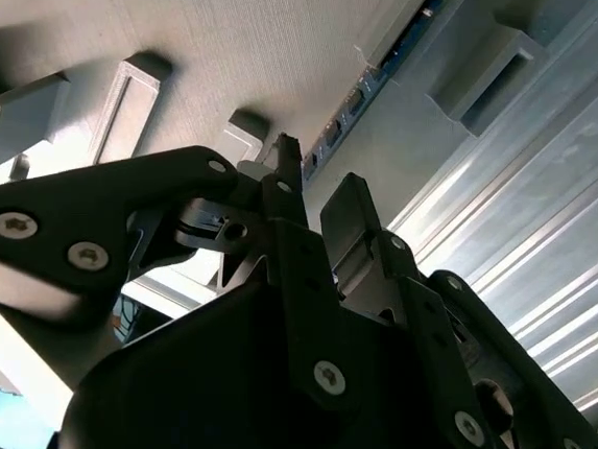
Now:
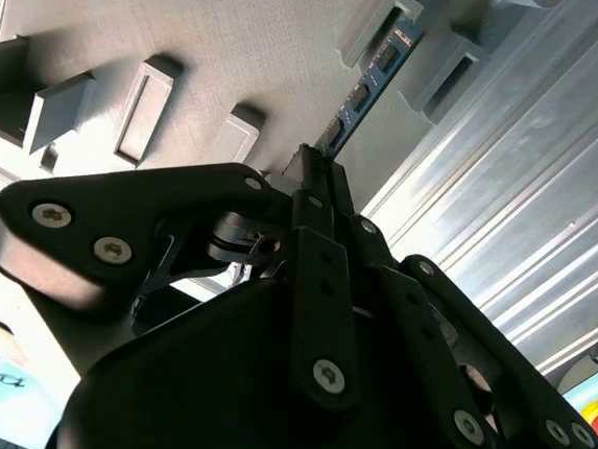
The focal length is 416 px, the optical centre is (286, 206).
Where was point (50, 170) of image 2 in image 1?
hidden
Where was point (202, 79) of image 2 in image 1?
[195, 81]
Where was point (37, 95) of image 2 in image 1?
out of view
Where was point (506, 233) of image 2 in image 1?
[546, 255]
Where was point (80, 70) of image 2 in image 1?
[51, 70]
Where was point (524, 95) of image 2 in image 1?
[576, 98]
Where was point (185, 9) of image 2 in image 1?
out of view
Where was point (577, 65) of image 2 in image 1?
out of view
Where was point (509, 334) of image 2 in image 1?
[544, 365]
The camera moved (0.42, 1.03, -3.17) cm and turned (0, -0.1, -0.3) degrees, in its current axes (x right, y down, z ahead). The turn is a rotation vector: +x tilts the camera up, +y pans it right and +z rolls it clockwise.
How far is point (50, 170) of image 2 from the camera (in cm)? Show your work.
Match in image 1: hidden, so can't triangulate
Depth by eye: about 25.1 cm
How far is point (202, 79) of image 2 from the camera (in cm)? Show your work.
Match in image 1: (195, 81)
Lens distortion: small
With the camera's turn undone = (195, 81) rotated by (0, 0.1, 0.3) degrees = (196, 81)
Disparity in x = 196 - 202 = -6 px, too small to triangulate
Depth by eye: about 20.5 cm
